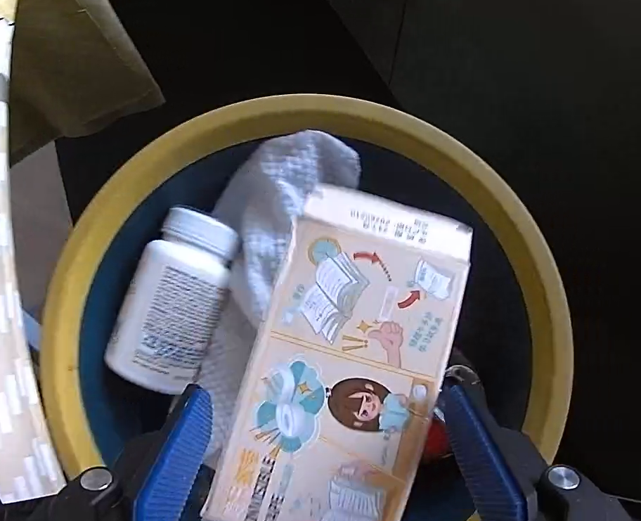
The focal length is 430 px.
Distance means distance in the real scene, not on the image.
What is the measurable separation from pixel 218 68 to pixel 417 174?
836 mm

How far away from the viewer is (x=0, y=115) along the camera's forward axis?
0.549ft

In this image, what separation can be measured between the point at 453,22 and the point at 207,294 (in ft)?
1.65

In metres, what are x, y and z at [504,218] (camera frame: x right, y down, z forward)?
(0.076, -0.018, 0.169)

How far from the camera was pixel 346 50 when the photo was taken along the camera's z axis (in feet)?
2.83

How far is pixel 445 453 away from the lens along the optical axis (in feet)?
0.59

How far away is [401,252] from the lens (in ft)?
0.47

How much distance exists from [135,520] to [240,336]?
0.419 ft

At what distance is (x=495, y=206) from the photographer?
0.557 ft

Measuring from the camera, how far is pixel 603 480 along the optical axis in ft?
1.89

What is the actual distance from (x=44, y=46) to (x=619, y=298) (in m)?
0.66

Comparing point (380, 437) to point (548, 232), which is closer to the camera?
point (380, 437)

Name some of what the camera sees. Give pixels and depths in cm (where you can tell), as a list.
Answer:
- white cloth (285, 182): 18.2 cm
- white bottle (173, 301): 17.7 cm
- cream tape box (341, 379)
- yellow-rimmed bin (538, 273): 16.2 cm

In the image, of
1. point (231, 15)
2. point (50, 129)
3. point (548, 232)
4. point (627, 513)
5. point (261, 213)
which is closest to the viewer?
point (627, 513)

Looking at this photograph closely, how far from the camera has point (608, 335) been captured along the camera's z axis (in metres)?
0.46

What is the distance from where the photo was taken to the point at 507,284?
0.18 metres

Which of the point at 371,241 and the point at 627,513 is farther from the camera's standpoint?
the point at 371,241

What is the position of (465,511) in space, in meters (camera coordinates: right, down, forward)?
(0.064, 0.109, 0.160)
